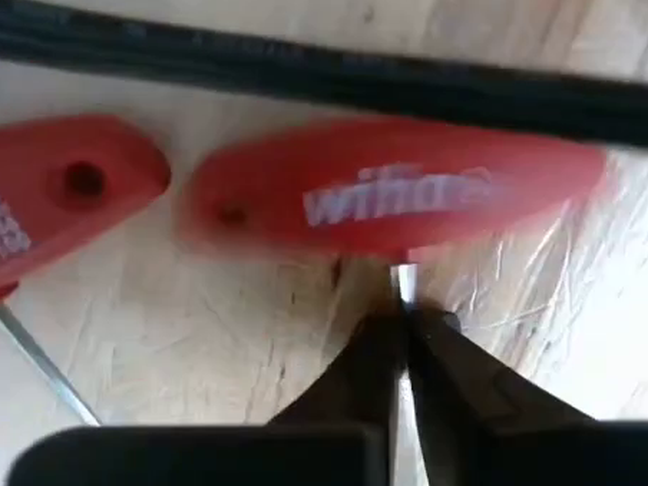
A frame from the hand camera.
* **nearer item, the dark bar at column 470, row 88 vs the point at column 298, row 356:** the dark bar at column 470, row 88
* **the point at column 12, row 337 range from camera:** 0.081 m
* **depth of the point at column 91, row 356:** 0.084 m
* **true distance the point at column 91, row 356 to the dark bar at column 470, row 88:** 0.077 m
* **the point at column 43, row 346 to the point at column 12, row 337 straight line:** 0.005 m
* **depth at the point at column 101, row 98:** 0.065 m
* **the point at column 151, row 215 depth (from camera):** 0.073 m
